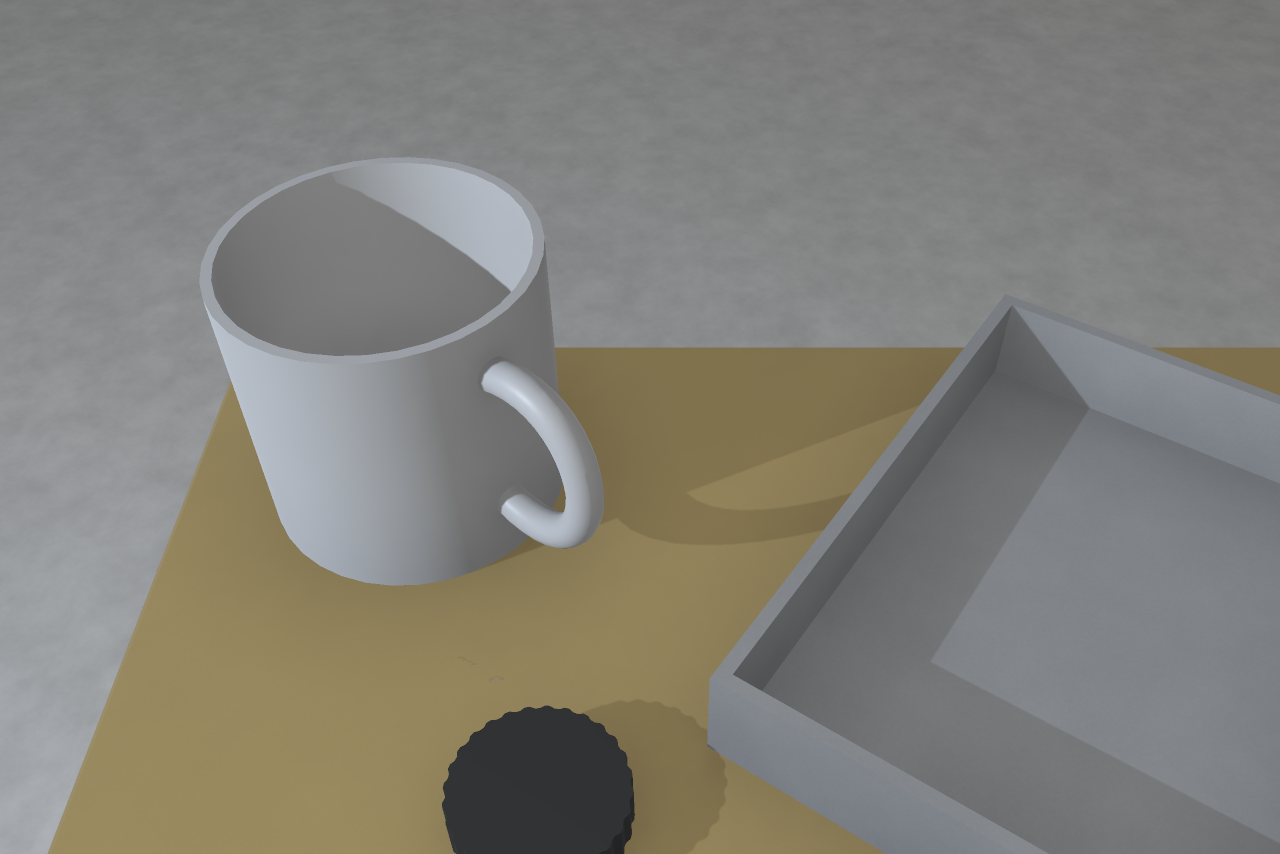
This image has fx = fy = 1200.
Operator: Looking at this photo, what's the depth of the cap seen at x=540, y=787? Use cm. Round it. Just the number.
Robot: 29
Operator: Distance of the mug seen at x=414, y=418 from camera < 40 centimetres? (yes/no)
Robot: Yes
Operator: Distance of the spot at pixel x=670, y=294 from camera < 400 centimetres? (yes/no)
Robot: Yes
Operator: How far off is the spot at pixel x=1063, y=528 from whoever took this picture? Use cm. Round it. Just the number.
Robot: 35
Operator: please estimate depth for the spot at pixel x=1247, y=817
Use cm. Round it. Just the number.
Robot: 29
Operator: How far is the spot at pixel x=561, y=320 beyond the spot at pixel x=459, y=206 as seen from the camera? Use cm. Round it. Just the number.
Robot: 144
Operator: How much distance separates the camera from the spot at pixel x=1188, y=485? Use cm. Round it. Just the number.
Robot: 37
Operator: What's the distance from my viewpoint to the spot at pixel x=1074, y=672? Use cm. Round it. Just the number.
Robot: 32
